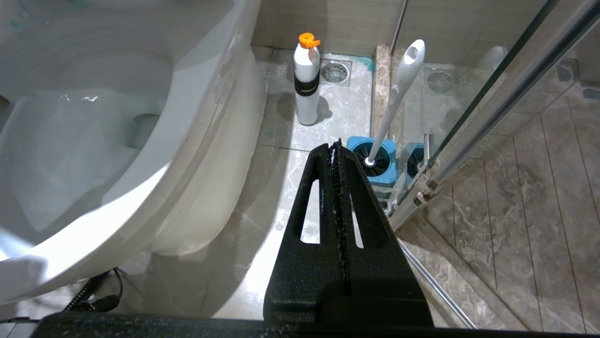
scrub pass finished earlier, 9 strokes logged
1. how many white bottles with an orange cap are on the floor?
one
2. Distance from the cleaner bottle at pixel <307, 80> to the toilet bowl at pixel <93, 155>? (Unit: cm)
43.9
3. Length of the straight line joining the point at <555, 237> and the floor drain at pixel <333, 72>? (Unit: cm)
68.5
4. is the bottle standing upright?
yes, it's upright
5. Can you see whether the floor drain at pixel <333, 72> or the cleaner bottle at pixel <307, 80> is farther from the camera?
floor drain
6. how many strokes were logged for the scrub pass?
9 strokes
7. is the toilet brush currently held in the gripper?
no
